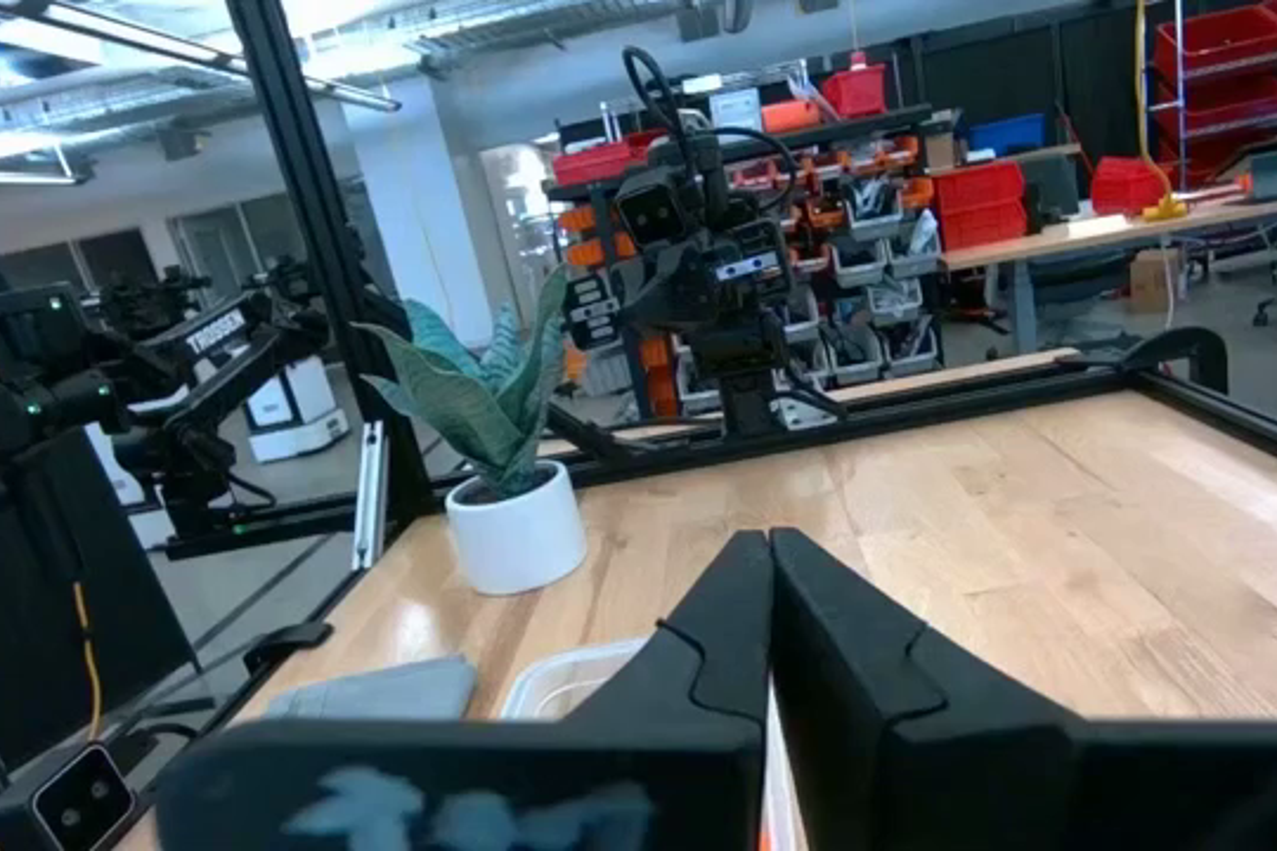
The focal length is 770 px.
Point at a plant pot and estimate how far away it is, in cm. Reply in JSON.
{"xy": [521, 535], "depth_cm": 56.6}
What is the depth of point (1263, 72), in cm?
326.0
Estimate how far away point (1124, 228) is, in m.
2.16
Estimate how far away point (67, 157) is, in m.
4.42
